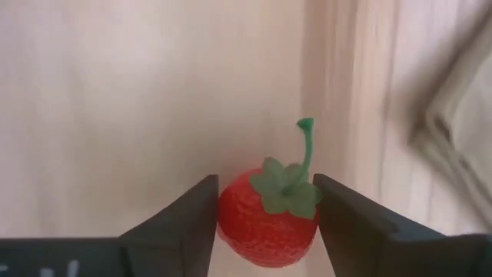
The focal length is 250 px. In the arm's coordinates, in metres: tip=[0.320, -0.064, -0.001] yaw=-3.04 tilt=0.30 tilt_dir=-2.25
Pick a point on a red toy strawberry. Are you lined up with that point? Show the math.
Red toy strawberry: at (267, 218)
Spot straight below the gripper: (268, 182)
Gap right in the picture ≈ -0.007 m
Gap up in the picture ≈ -0.006 m
Picture right, in the arm's axes = (cos(yaw), sin(yaw)) = (cos(-3.04), sin(-3.04)) = (-0.995, -0.101)
Picture up, in the arm's axes = (-sin(yaw), cos(yaw)) = (0.101, -0.995)
Move = gap right × picture right + gap up × picture up = -0.007 × (-0.995, -0.101) + (-0.006) × (0.101, -0.995) = (0.006, 0.007) m
Goal = tip + move = (0.320, -0.064) + (0.006, 0.007) = (0.326, -0.057) m
Distance to move = √(0.006² + 0.007²) = 0.009 m
Lined up (within 0.02 m)? 0.009 < 0.02, so yes
